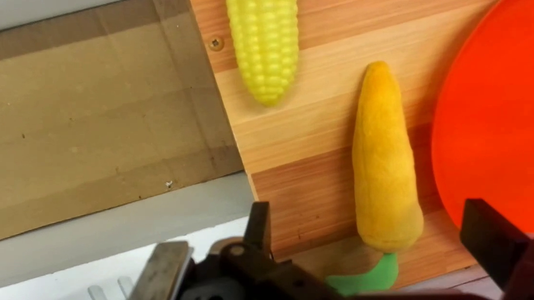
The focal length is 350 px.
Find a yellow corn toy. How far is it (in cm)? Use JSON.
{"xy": [263, 18], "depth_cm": 16.3}
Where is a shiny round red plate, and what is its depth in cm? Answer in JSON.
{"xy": [525, 133], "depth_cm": 22.3}
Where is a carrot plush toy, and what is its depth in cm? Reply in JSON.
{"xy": [387, 209], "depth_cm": 19.5}
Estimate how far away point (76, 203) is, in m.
0.30
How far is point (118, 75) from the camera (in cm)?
27.6
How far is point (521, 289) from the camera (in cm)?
8.8
